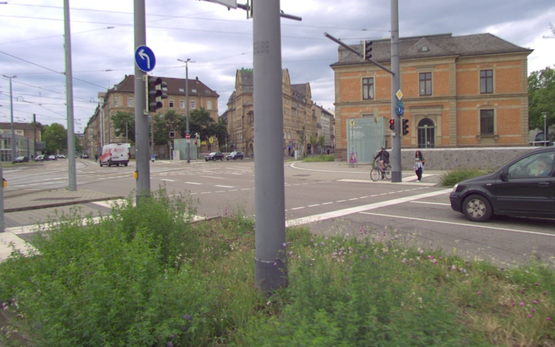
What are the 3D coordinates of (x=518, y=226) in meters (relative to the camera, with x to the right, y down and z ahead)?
(4.38, 0.94, 6.97)

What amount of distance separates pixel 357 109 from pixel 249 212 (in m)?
36.8

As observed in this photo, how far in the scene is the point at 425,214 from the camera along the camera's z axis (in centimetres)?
876

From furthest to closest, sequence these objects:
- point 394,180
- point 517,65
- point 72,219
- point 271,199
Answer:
point 517,65
point 394,180
point 271,199
point 72,219

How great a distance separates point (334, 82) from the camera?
4453 cm

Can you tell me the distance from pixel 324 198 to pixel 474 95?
113 feet

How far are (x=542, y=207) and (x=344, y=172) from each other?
20.9 m

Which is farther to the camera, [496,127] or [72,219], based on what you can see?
[496,127]

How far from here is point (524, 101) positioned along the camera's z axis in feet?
126

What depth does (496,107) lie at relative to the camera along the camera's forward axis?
39.5 metres

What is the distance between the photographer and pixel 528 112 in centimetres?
3847

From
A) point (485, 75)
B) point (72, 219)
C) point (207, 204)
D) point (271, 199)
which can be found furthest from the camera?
point (485, 75)

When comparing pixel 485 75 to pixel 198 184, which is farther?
pixel 485 75

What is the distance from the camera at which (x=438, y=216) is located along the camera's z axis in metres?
8.54

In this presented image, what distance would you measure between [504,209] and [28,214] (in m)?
10.9

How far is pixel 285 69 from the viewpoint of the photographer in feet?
11.7

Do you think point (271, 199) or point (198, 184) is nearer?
point (271, 199)

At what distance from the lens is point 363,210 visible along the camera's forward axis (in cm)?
953

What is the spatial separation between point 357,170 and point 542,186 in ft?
73.7

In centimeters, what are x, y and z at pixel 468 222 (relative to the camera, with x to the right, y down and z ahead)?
(377, 93, 760)

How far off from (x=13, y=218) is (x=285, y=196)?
763 centimetres

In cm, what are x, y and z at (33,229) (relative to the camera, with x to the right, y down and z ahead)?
(-480, 107, 808)

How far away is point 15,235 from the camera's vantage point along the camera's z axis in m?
7.57
